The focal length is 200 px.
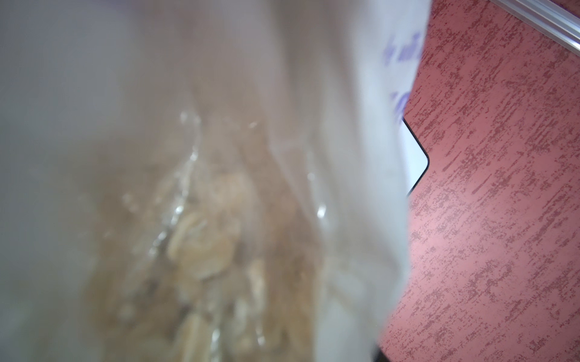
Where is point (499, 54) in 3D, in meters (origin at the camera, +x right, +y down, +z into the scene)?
(0.522, -0.280, 0.497)

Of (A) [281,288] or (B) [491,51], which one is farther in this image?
(B) [491,51]

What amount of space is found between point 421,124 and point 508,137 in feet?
0.634

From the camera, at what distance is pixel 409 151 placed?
441mm

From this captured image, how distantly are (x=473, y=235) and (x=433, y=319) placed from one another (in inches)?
9.14

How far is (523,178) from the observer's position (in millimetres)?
489

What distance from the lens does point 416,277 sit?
0.545 metres

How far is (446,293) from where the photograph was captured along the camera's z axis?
1.738 feet

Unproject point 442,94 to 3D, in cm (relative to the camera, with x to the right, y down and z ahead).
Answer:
(40.4, -19.9, 52.6)

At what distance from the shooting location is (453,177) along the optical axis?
52.1 cm

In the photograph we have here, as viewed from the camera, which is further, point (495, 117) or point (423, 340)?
point (423, 340)

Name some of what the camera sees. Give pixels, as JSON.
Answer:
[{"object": "blurred pouch", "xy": [220, 156]}]

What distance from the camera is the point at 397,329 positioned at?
0.561 metres

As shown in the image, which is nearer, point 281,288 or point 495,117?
point 281,288

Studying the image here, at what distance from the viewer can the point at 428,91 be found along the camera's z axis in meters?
0.533

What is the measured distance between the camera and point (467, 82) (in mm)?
513

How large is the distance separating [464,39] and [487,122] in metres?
0.204

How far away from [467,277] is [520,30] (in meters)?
0.576
